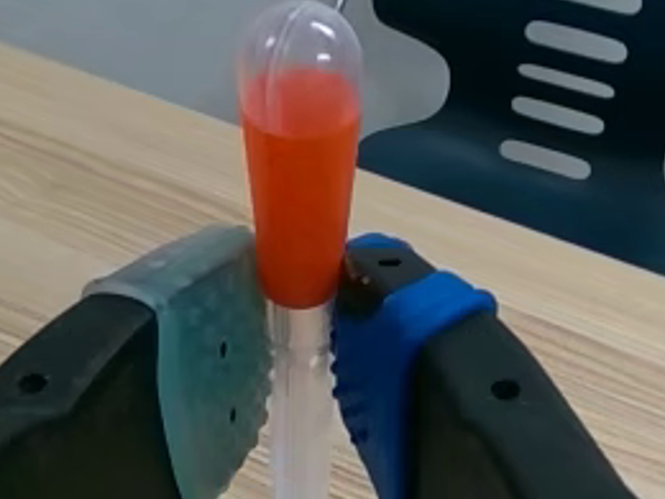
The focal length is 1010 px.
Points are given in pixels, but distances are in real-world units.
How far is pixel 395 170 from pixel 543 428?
1037 mm

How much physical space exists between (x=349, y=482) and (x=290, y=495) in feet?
0.901

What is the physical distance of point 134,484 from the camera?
9.3 cm

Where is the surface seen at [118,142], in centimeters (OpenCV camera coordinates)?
(-11.9, -6.1, 57.3)

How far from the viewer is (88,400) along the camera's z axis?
81 millimetres

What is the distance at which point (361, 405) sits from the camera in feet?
0.346

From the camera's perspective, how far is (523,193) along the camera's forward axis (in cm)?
111.1

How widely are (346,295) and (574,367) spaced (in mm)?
372

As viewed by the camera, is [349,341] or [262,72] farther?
[349,341]

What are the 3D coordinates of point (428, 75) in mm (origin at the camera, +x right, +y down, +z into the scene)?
(120, -215, 1237)

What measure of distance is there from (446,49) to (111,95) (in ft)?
1.852

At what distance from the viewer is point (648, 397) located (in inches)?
17.51

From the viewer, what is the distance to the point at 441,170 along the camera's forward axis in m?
1.118

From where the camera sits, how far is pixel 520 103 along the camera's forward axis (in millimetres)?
1131

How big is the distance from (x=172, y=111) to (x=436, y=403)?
0.536 metres

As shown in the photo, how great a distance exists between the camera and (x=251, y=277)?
0.106 metres

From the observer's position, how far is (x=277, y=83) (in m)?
0.083

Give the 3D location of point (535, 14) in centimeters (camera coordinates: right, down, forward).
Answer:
(21.3, -24.6, 103.6)

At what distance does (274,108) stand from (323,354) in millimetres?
36
